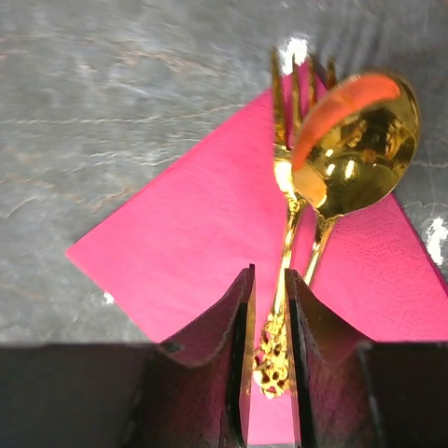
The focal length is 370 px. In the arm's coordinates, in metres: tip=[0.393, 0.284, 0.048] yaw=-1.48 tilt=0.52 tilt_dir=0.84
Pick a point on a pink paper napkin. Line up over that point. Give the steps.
Pink paper napkin: at (167, 254)
Spot straight below the gripper: (291, 242)
Error right in the picture ~ -0.078 m
Error up in the picture ~ -0.028 m
Picture right, in the arm's axes = (cos(yaw), sin(yaw)) = (cos(-1.48), sin(-1.48)) = (0.091, -0.996)
Picture up, in the arm's axes = (-sin(yaw), cos(yaw)) = (0.996, 0.091)
Move = error right * picture right + error up * picture up = -0.078 * (0.091, -0.996) + (-0.028) * (0.996, 0.091) = (-0.035, 0.075) m
Goal = tip + move = (0.393, 0.284) + (-0.035, 0.075) = (0.358, 0.359) m
Distance to move = sqrt((-0.035)**2 + 0.075**2) = 0.083 m
Lined up before the move (within 0.02 m)? 0.083 >= 0.02, so no
